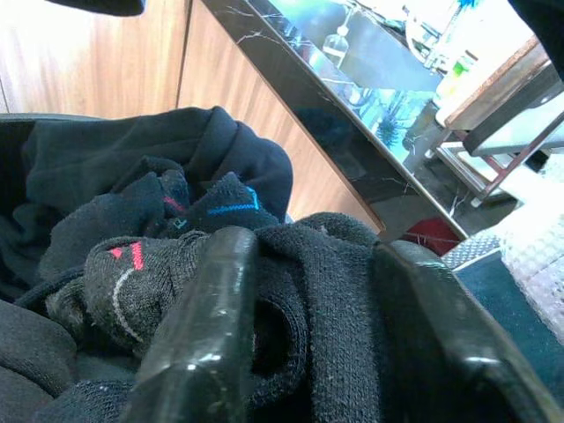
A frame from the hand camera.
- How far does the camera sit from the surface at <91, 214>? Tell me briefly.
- Depth: 0.16 m.
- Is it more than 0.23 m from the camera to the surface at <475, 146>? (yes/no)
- Yes.
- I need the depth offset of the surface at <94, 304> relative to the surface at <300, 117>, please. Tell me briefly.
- Approximately -0.55 m.
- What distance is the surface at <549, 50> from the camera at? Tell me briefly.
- Maybe 0.15 m.
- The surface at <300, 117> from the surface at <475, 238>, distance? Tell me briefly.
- Approximately 0.37 m.
